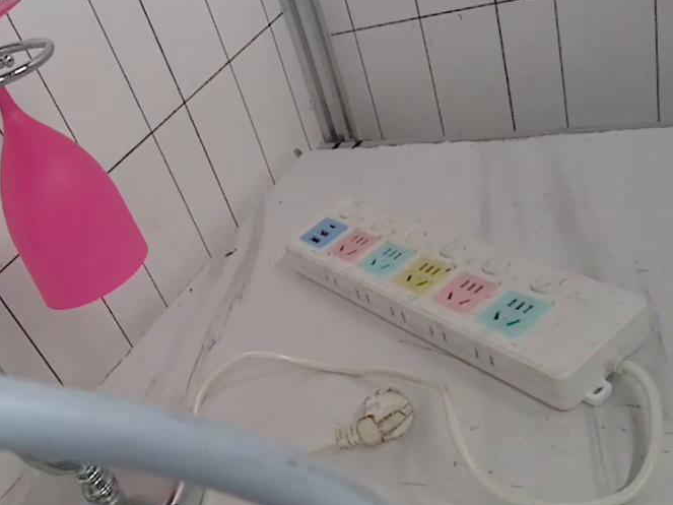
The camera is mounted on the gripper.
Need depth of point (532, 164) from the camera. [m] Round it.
About 0.65m.
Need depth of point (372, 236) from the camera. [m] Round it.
About 0.57m.
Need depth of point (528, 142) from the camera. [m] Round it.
About 0.67m.
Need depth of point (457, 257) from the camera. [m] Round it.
About 0.52m.
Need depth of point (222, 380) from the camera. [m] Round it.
About 0.53m.
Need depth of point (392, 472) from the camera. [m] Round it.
About 0.42m.
